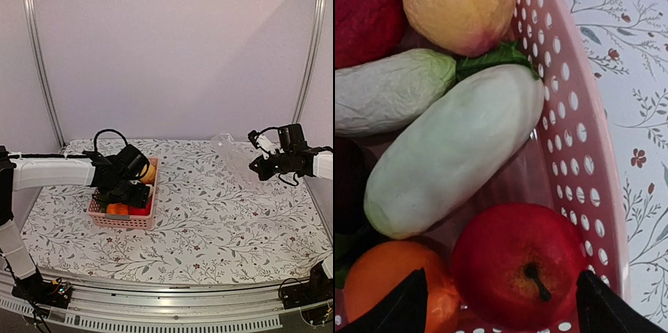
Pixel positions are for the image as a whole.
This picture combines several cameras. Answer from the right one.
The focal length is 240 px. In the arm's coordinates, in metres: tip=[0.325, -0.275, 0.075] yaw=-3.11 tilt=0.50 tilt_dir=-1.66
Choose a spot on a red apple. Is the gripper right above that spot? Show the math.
Red apple: pixel (517, 263)
Spot straight below the gripper: (501, 277)
Error right in the image ≈ 0.007 m
Error up in the image ≈ 0.006 m
Image right, in the arm's axes = (cos(yaw), sin(yaw)) = (cos(-3.11), sin(-3.11)) = (-1.000, -0.032)
Image up, in the arm's axes = (-sin(yaw), cos(yaw)) = (0.032, -1.000)
Move = error right × image right + error up × image up = 0.007 × (-1.000, -0.032) + 0.006 × (0.032, -1.000) = (-0.007, -0.006) m
New position = tip + move = (0.325, -0.275) + (-0.007, -0.006) = (0.318, -0.281) m
Distance to move = √((-0.007)² + (-0.006)²) = 0.009 m
Lined up (within 0.02 m)? 0.009 < 0.02, so yes
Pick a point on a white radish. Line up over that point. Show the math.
White radish: pixel (455, 152)
Spot straight below the gripper: (501, 277)
Error right in the image ≈ -0.021 m
Error up in the image ≈ 0.058 m
Image right, in the arm's axes = (cos(yaw), sin(yaw)) = (cos(-3.11), sin(-3.11)) = (-1.000, -0.032)
Image up, in the arm's axes = (-sin(yaw), cos(yaw)) = (0.032, -1.000)
Move = error right × image right + error up × image up = -0.021 × (-1.000, -0.032) + 0.058 × (0.032, -1.000) = (0.023, -0.057) m
New position = tip + move = (0.325, -0.275) + (0.023, -0.057) = (0.348, -0.332) m
Distance to move = √(0.023² + (-0.057)²) = 0.061 m
Lined up before moving (within 0.02 m)? 0.061 ≥ 0.02, so no
